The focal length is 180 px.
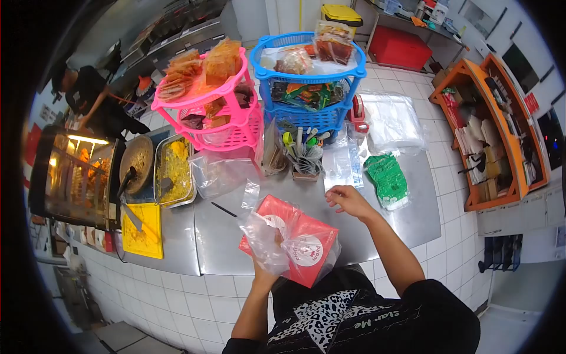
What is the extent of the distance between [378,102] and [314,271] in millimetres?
711

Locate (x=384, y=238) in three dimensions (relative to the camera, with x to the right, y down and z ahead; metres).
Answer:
(0.197, 0.150, 0.385)

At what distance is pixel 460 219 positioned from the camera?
1.38 m

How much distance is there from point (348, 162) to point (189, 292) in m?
1.91

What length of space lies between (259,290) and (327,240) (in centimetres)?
21.7

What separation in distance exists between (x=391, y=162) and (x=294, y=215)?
16.88 inches

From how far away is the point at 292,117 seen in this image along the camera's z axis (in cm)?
65.3

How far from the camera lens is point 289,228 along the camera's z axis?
0.45 m

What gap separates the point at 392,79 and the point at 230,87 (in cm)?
224.5

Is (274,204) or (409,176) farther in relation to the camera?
(409,176)

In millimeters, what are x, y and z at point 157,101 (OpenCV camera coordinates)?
(-386, -198, 332)

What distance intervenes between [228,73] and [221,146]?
341 millimetres

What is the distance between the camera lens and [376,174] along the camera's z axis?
0.63 meters

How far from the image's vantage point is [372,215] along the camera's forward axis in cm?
40.9

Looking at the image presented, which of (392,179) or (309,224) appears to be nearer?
(309,224)

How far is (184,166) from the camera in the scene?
0.64 metres

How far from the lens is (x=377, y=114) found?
0.69 meters

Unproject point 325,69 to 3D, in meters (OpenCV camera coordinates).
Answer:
(0.056, -0.264, 0.394)

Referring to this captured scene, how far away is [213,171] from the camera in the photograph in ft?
2.07

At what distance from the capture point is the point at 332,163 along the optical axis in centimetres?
63.0

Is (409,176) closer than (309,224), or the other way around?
(309,224)
